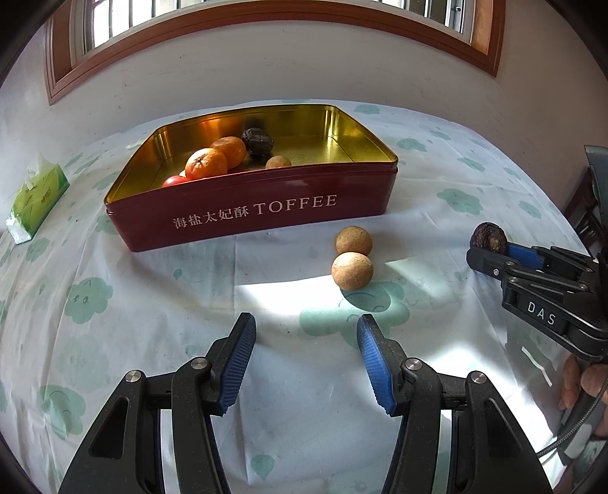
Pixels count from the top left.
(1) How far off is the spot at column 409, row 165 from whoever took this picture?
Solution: about 10.3 in
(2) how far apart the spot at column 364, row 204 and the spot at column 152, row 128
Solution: about 18.4 in
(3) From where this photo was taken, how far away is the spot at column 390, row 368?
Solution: about 2.9 in
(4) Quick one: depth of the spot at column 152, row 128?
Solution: about 14.0 in
